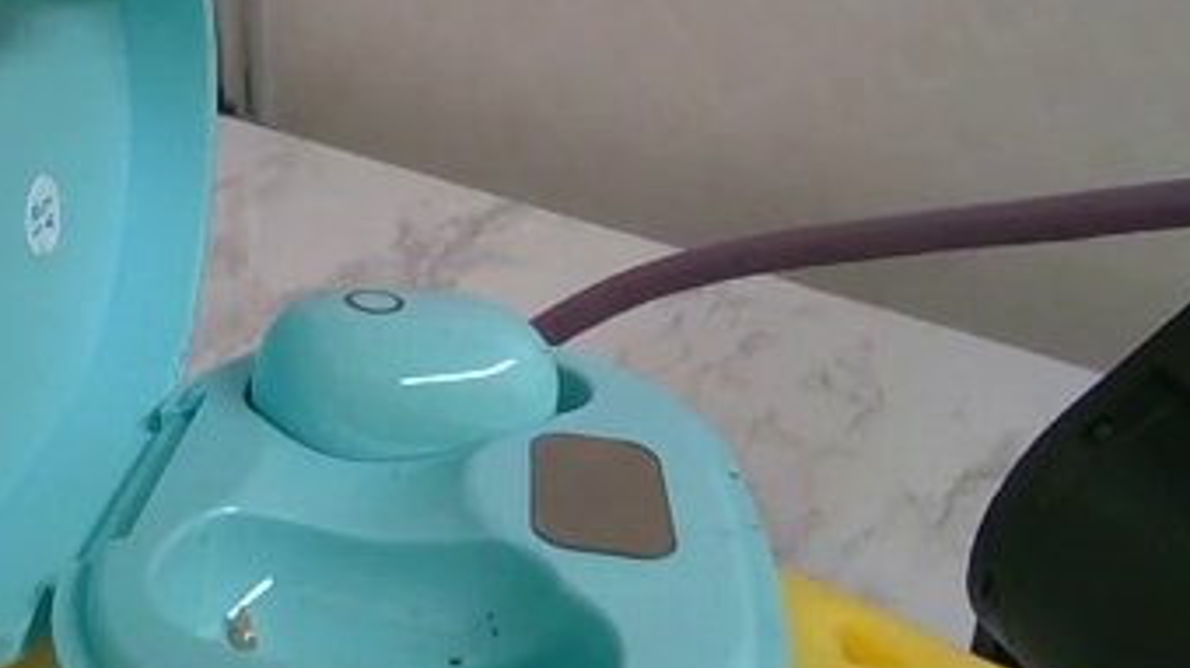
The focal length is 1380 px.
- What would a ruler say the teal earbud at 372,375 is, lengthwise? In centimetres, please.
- I'd say 2.1 cm.
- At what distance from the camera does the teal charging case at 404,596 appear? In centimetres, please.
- 7.6 cm or so.
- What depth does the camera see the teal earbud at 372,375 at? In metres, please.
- Roughly 0.089 m.
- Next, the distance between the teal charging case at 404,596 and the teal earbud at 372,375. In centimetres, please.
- It's about 1.7 cm.
